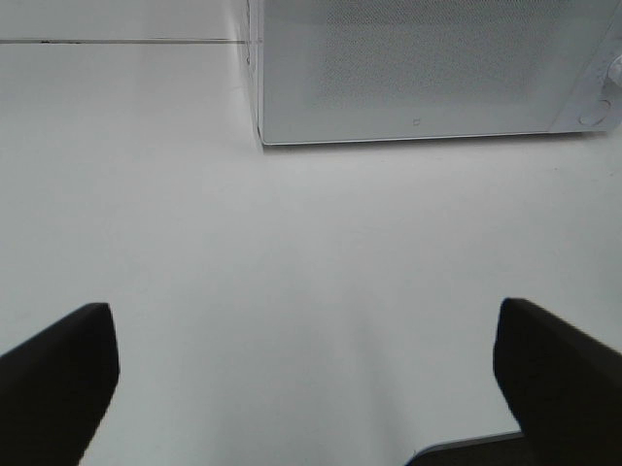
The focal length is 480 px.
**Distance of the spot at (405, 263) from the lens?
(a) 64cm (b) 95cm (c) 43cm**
(c)

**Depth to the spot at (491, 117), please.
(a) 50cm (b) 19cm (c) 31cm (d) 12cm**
(a)

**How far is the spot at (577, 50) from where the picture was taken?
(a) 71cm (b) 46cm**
(b)

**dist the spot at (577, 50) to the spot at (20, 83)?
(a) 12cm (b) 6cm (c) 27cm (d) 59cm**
(d)

